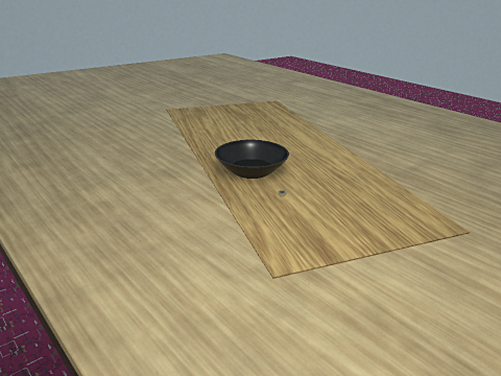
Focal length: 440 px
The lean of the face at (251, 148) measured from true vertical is 41 deg.
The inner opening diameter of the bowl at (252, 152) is 10.7 cm.
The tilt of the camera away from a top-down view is 63 deg.
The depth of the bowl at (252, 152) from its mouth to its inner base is 2.5 cm.
